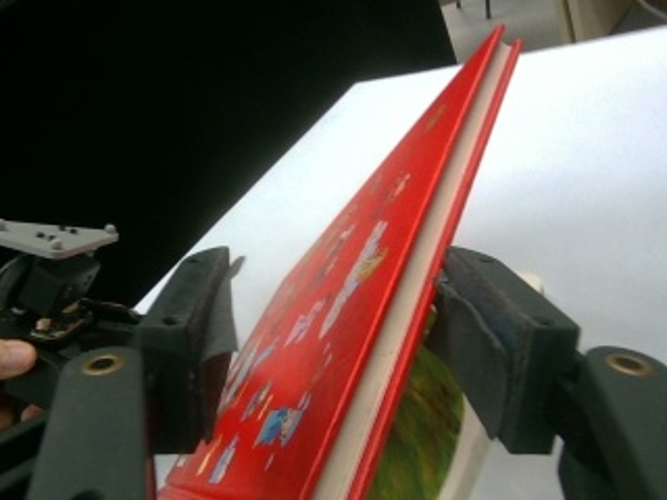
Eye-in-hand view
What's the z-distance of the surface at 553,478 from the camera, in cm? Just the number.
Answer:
18.9
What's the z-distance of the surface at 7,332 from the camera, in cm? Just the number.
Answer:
22.6
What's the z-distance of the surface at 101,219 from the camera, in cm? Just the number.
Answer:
99.0
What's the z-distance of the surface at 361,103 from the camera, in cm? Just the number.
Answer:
55.6
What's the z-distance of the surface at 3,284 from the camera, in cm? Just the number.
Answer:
23.0
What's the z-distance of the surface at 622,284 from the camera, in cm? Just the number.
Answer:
23.6
